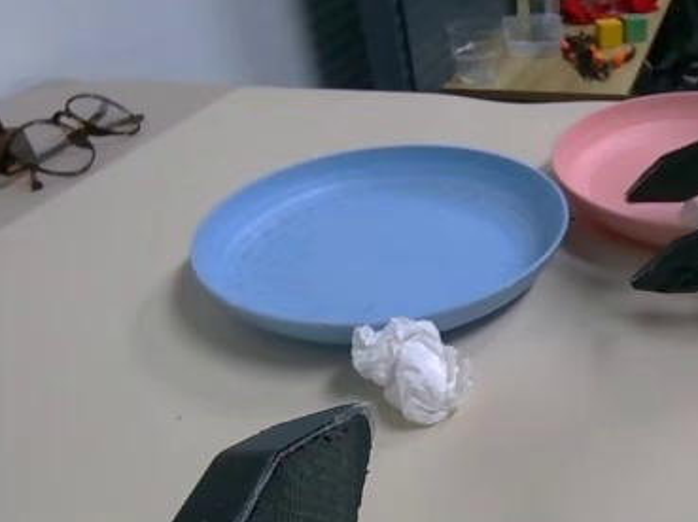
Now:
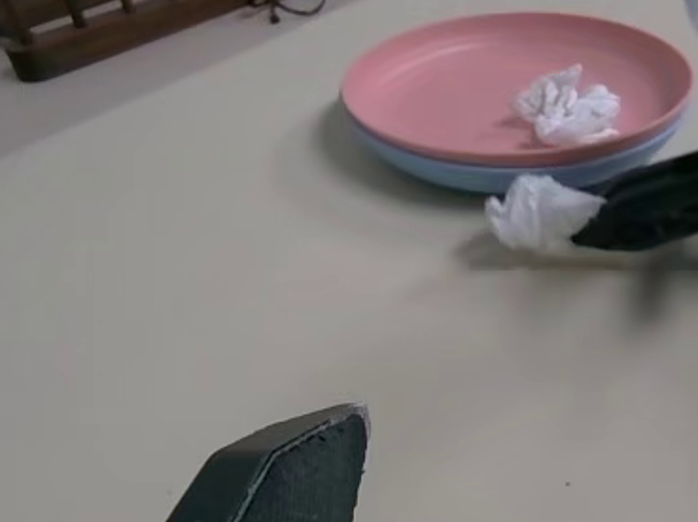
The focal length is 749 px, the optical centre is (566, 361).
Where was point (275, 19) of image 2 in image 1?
[37, 185]
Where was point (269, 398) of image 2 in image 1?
out of view
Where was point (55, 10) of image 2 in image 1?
out of view
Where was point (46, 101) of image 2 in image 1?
out of view
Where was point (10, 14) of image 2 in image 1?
out of view
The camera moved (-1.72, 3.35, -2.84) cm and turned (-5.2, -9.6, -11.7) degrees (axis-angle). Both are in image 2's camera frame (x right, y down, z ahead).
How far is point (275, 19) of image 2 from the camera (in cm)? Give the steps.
In image 1: (37, 185)
Lens distortion: too large to triangulate
Depth by eye: about 57.5 cm
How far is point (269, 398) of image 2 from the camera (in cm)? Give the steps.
In image 1: out of view, so can't triangulate
Depth by eye: about 27.4 cm
